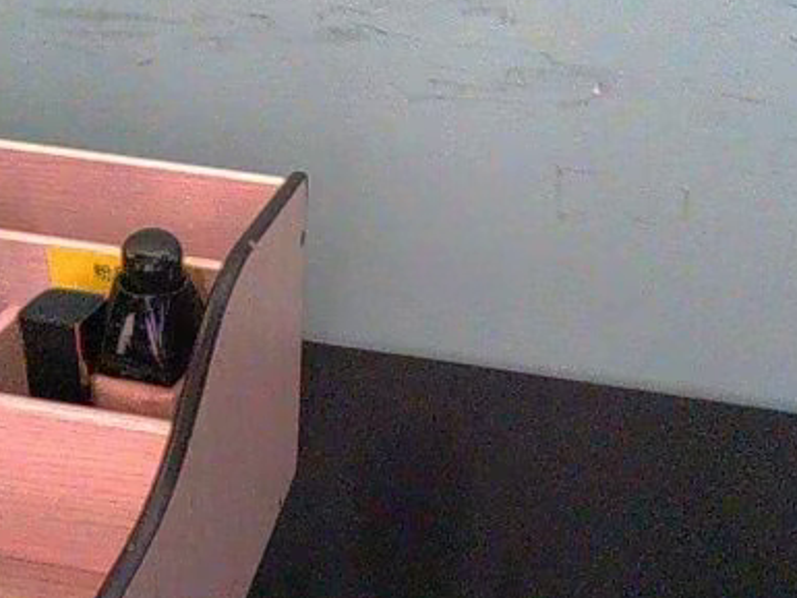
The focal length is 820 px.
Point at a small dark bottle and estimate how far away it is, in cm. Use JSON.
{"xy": [154, 309], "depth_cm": 22.7}
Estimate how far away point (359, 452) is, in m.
0.387
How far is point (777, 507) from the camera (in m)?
0.380
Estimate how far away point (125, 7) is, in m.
0.389
